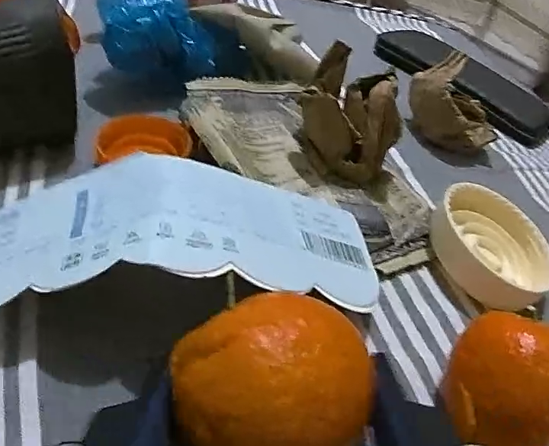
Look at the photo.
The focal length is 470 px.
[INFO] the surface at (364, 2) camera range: 246.0 cm
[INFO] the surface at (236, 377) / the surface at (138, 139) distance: 13.6 cm
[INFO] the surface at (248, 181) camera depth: 15.5 cm
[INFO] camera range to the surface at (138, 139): 19.6 cm
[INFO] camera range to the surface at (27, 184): 17.2 cm
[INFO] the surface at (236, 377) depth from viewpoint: 9.0 cm
